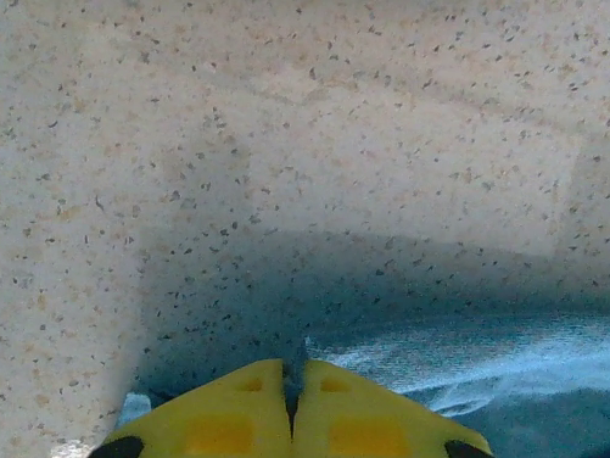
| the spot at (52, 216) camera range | 0.161 m |
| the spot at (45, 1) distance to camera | 0.153 m |
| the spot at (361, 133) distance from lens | 0.180 m |
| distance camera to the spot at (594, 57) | 0.195 m |
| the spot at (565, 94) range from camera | 0.194 m |
